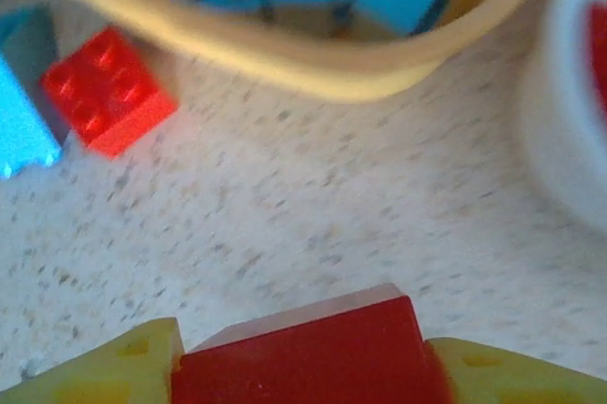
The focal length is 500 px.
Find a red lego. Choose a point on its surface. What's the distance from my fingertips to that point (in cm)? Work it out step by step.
Where the fingertips would meet: pixel (317, 357), depth ≈ 9.3 cm
Red lego: pixel (104, 91), depth ≈ 16.5 cm
Ahead = object depth - fingertip depth = 16.5 - 9.3 = 7.2 cm
Right of the fingertips ≈ -6.9 cm
Down from the fingertips ≈ -6.1 cm
Straight-line distance = sqrt(ahead^2 + right^2 + down^2) = sqrt(7.2^2 + (-6.9)^2 + (-6.1)^2) = 11.7 cm
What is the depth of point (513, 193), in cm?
17.1
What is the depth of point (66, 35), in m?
0.190
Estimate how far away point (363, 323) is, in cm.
7.6
